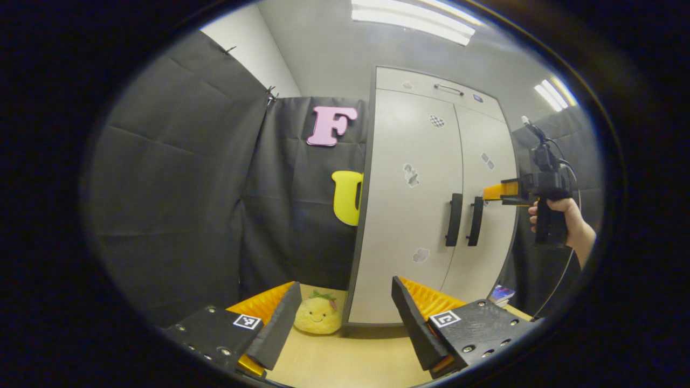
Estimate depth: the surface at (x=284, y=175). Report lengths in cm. 96.8
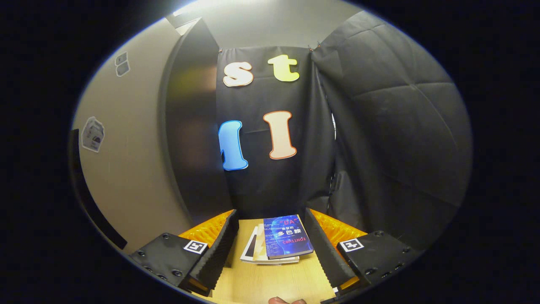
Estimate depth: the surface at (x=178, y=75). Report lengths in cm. 20.8
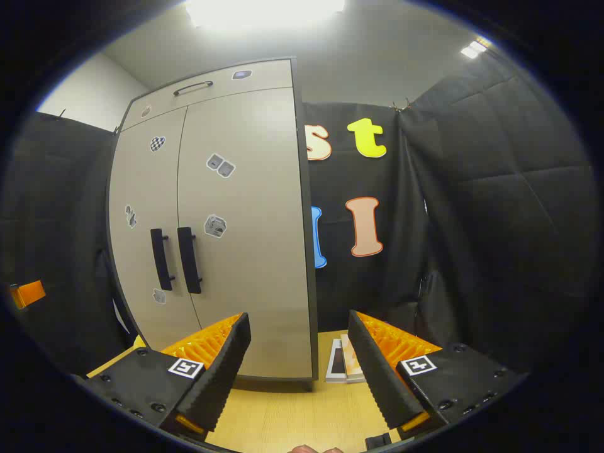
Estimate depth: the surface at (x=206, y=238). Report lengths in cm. 35.5
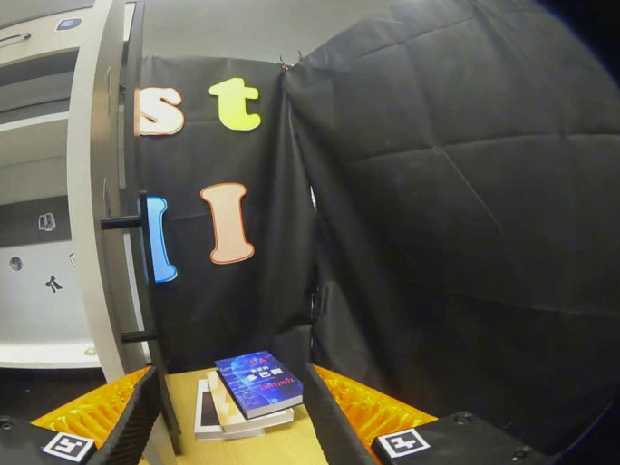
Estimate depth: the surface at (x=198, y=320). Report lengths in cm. 91.3
